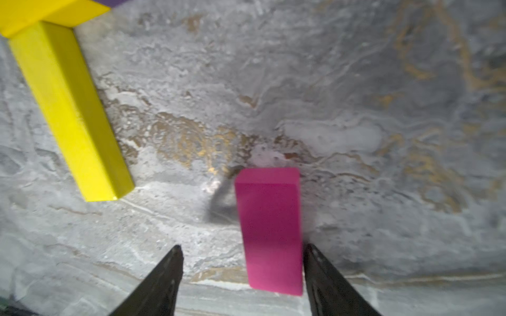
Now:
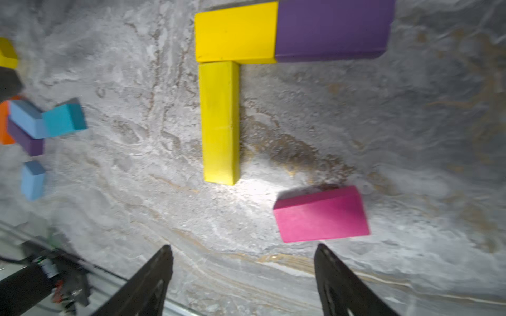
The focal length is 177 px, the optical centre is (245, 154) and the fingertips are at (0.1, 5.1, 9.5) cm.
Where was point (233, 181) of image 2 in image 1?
[116, 194]
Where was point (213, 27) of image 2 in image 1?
out of view
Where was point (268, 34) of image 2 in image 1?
out of view
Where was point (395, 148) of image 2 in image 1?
[297, 93]
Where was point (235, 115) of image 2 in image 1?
[91, 104]
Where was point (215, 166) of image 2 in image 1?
[89, 179]
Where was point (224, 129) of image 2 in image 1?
[75, 126]
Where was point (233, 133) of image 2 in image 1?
[87, 129]
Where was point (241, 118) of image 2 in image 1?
[105, 106]
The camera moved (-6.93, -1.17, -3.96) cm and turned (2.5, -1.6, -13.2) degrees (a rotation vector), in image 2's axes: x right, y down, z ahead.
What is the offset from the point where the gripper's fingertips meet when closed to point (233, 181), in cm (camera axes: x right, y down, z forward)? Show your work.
Same point in image 1: (116, 194)
Lens distortion: small
Corrected for the turn = (116, 194) rotated by (-2.5, 1.6, 13.2) degrees = (116, 172)
Parallax in x = 116 - 233 = -117 px
Pixels from centre = 116 - 245 = -129 px
Depth = (focal length · move right - pixels from centre · move ahead) / parallax = (177 · (-6.93) - (-129) · (-3.96)) / (-117) = (-1226.61 - 510.84) / (-117) = -1737.45 / (-117) = 14.8 cm
Right of the camera ≈ -1.0 cm
Down from the camera ≈ 2.1 cm
From the fingertips = (right, down, depth) - fingertips = (-1.0, 2.1, 14.8) - (0.1, 5.1, 9.5) = (-1.1, -3.0, 5.3) cm
Would closing now pinch that exact spot? no
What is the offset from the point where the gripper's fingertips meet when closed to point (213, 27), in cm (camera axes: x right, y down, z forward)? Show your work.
Same point in image 1: out of view, so can't triangulate
Depth by eye ≈ 12.6 cm
Right of the camera ≈ -2.2 cm
Down from the camera ≈ -8.4 cm
From the fingertips = (right, down, depth) - fingertips = (-2.2, -8.4, 12.6) - (0.1, 5.1, 9.5) = (-2.3, -13.5, 3.1) cm
Would closing now pinch that exact spot? no
